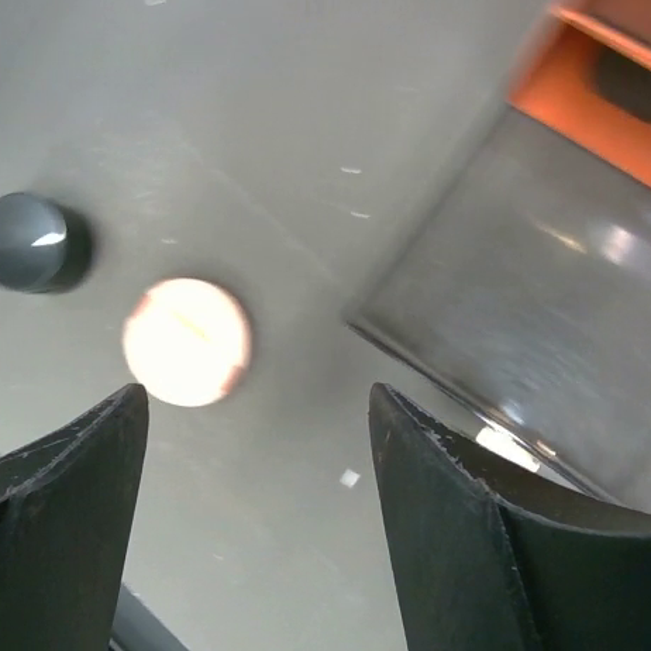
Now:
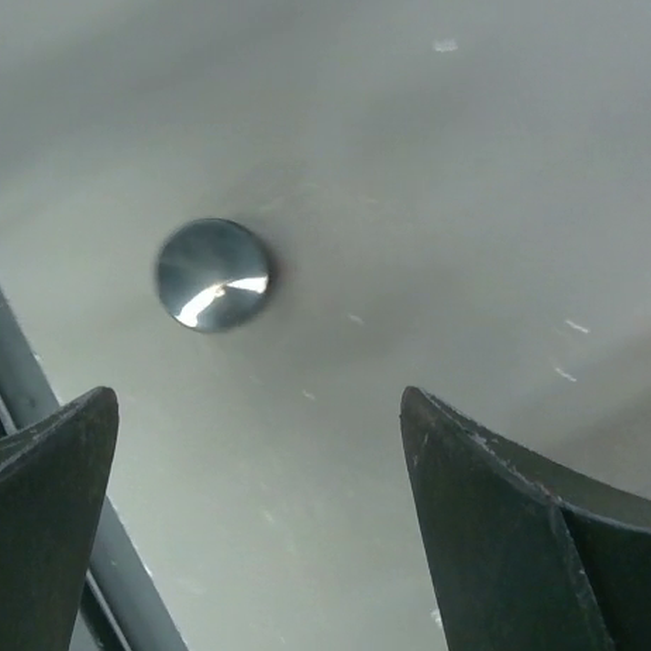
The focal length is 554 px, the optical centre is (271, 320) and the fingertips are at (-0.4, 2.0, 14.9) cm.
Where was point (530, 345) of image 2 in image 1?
[320, 203]
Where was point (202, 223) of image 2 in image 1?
[9, 199]
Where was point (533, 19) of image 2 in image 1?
out of view
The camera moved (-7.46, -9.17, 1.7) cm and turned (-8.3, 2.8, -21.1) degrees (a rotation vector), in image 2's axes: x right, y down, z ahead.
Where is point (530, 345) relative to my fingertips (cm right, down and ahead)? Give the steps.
Same point in image 1: (320, 203)
Lens distortion: small
Without the rotation = (320, 203) rotated by (8.3, -2.8, 21.1) degrees = (350, 140)
Disparity in y = 140 - 345 = -205 px
Pixels from centre = 140 - 320 = -180 px
Depth = (focal length * move down - pixels from centre * move ahead) / disparity = (554 * (-9.17) - (-180) * 1.7) / (-205) = (-5080.18 - (-306)) / (-205) = -4774.18 / (-205) = 23.3 cm
Right of the camera = (x - centre x) * depth / focal length = (530 - 271) * 23.3 / 554 = 10.9 cm
Down from the camera = (y - centre y) * depth / focal length = (345 - 320) * 23.3 / 554 = 1.1 cm
Offset = (right, down, depth) - fingertips = (10.9, 1.1, 23.3) - (-0.4, 2.0, 14.9) = (11.3, -0.9, 8.4) cm
Is that point where the fingertips would close? no
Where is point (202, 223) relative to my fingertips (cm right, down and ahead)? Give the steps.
Same point in image 1: (9, 199)
Lens distortion: small
Without the rotation = (9, 199) rotated by (8.3, -2.8, 21.1) degrees = (42, 9)
Disparity in y = 9 - 223 = -214 px
Pixels from centre = 9 - 320 = -311 px
Depth = (focal length * move down - pixels from centre * move ahead) / disparity = (554 * (-9.17) - (-311) * 1.7) / (-214) = (-5080.18 - (-528.7)) / (-214) = -4551.48 / (-214) = 21.3 cm
Right of the camera = (x - centre x) * depth / focal length = (202 - 271) * 21.3 / 554 = -2.7 cm
Down from the camera = (y - centre y) * depth / focal length = (223 - 320) * 21.3 / 554 = -3.7 cm
Offset = (right, down, depth) - fingertips = (-2.7, -3.7, 21.3) - (-0.4, 2.0, 14.9) = (-2.3, -5.7, 6.4) cm
Is that point where the fingertips would close? no
